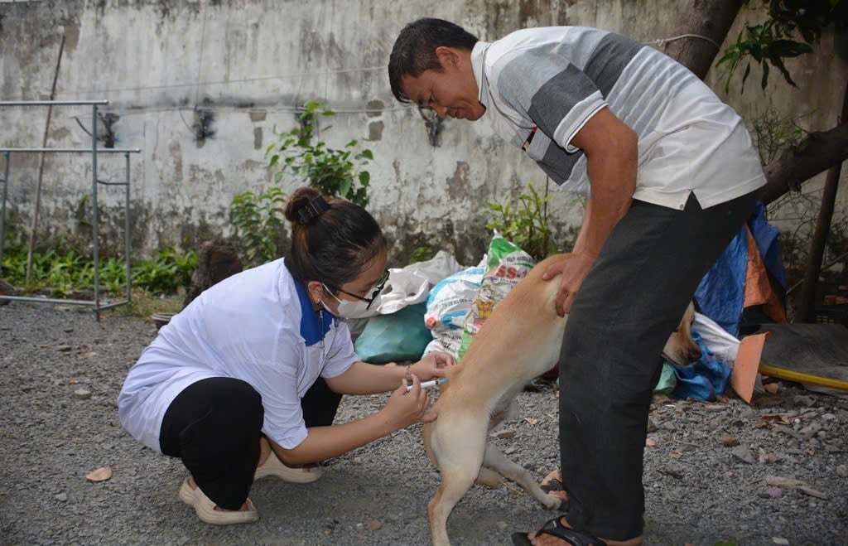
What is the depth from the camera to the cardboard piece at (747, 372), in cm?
367.8
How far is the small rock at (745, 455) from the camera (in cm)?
306.8
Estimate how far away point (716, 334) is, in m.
3.885
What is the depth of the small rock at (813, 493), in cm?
269.6
